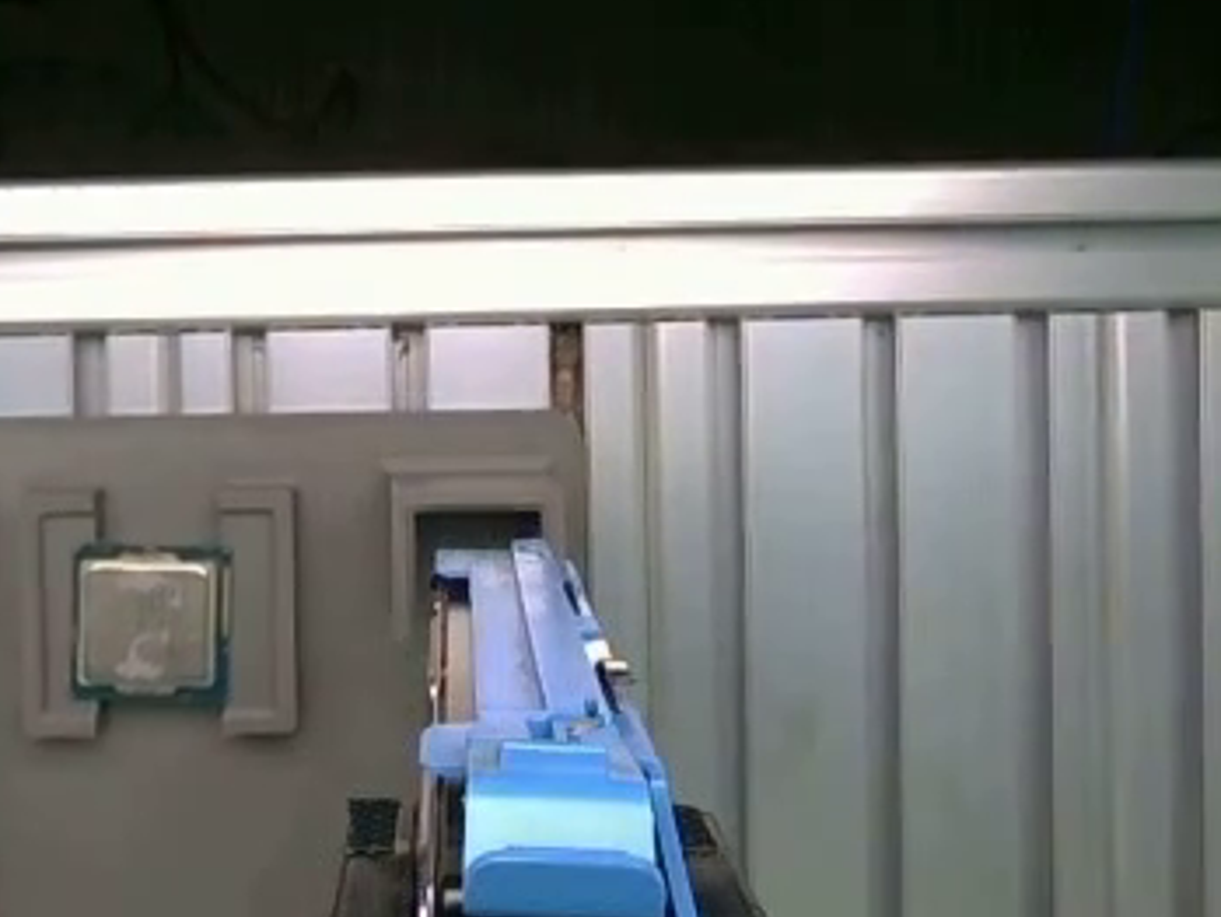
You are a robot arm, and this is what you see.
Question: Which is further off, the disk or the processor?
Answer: the processor

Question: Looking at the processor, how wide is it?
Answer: 36 millimetres

